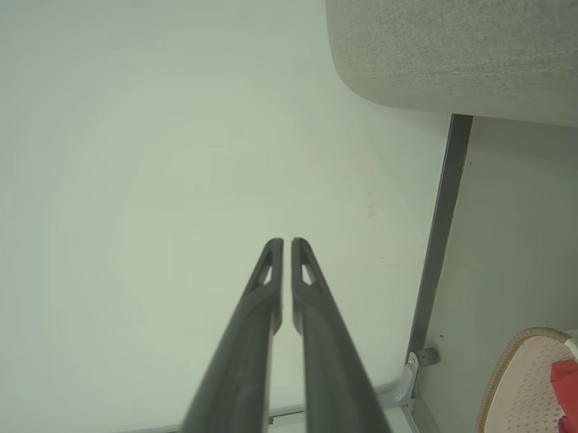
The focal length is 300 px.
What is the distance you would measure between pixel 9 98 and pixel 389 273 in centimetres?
82.7

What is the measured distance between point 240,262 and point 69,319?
40.6 centimetres

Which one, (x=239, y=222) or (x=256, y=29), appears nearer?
(x=256, y=29)

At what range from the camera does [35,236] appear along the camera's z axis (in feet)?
1.889

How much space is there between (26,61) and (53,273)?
39.2 cm

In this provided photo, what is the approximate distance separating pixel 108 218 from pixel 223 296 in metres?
0.295

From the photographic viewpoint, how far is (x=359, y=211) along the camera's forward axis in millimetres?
661

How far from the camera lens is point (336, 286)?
736 millimetres

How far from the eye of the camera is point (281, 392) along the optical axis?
2.761 ft

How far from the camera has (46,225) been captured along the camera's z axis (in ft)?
1.880

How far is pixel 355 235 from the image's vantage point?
684 millimetres

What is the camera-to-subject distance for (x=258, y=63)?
20.55 inches

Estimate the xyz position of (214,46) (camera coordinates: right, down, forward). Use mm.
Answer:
(-120, -277, 503)

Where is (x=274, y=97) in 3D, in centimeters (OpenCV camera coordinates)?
(-2.3, -21.2, 54.7)

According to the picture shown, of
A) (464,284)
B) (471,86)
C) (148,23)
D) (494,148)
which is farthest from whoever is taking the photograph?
(464,284)

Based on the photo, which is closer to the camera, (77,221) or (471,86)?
(471,86)

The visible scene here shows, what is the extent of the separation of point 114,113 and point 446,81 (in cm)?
51.3

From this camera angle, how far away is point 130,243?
0.614m

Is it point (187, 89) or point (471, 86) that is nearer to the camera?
point (471, 86)

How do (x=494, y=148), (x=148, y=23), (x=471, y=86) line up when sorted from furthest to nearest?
(x=494, y=148) > (x=148, y=23) > (x=471, y=86)

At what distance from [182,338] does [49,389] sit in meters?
0.378

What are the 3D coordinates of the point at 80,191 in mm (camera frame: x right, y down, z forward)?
(-384, -46, 560)

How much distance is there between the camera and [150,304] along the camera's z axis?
67.7 centimetres
